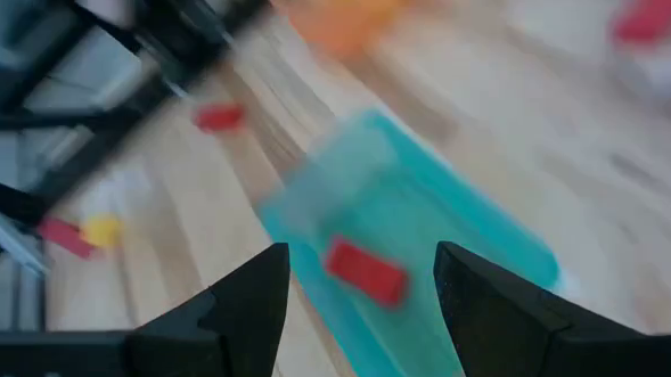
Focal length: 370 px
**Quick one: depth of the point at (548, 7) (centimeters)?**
33.5 cm

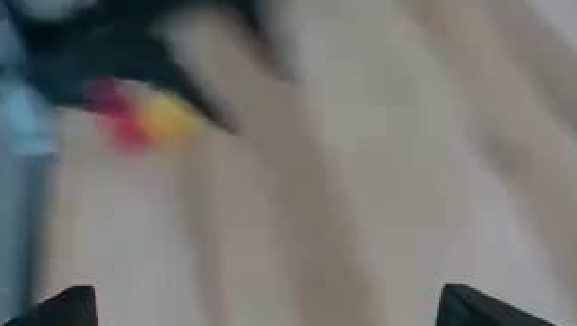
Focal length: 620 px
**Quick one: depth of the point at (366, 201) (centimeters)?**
37.7 cm

